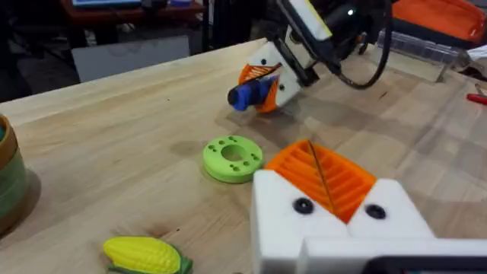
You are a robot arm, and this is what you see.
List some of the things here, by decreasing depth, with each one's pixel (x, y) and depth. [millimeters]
- red tool: [480, 97], 660 mm
- green ring: [234, 159], 422 mm
- yellow toy corn: [128, 255], 267 mm

